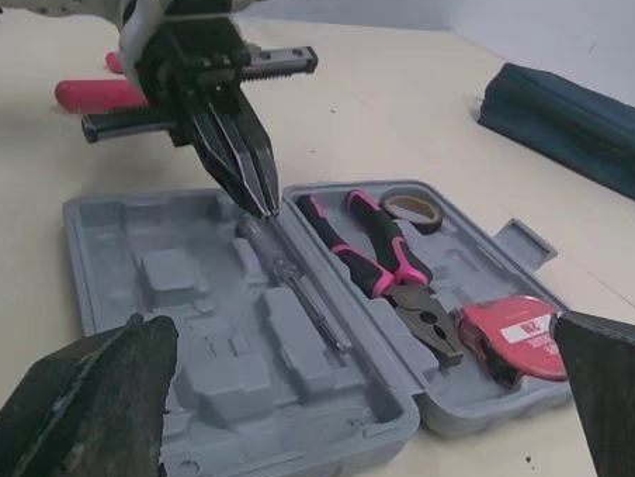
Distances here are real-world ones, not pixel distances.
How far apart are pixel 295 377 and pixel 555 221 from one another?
316mm

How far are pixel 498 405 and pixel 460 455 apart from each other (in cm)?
2.8

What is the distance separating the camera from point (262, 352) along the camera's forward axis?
24.9 centimetres

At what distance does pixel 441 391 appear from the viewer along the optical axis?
253mm

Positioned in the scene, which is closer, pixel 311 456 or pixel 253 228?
pixel 311 456

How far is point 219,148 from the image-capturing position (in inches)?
10.80

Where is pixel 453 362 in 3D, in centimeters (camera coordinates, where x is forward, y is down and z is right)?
(26.8, 6.1, 6.6)

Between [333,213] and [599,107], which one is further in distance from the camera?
[599,107]

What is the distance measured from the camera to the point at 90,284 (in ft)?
0.845

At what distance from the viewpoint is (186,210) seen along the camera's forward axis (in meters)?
0.329

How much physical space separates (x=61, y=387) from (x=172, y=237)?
255 mm

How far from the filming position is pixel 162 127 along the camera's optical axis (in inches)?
11.49

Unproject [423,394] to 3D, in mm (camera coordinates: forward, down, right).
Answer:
(239, 68, 46)

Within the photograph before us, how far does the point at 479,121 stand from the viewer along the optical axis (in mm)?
635

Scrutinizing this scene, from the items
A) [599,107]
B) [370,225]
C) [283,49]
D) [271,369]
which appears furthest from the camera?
[599,107]

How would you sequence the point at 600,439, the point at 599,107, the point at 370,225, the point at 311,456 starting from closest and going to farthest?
the point at 600,439, the point at 311,456, the point at 370,225, the point at 599,107

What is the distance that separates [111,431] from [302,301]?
0.703 feet

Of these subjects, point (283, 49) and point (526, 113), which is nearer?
point (283, 49)

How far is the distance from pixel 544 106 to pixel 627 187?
12.0 cm

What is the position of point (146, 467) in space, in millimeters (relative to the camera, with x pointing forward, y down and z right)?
(80, 34, -25)

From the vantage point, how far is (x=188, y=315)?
0.261 metres

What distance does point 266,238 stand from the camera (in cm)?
32.4

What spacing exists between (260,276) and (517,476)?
0.158 m
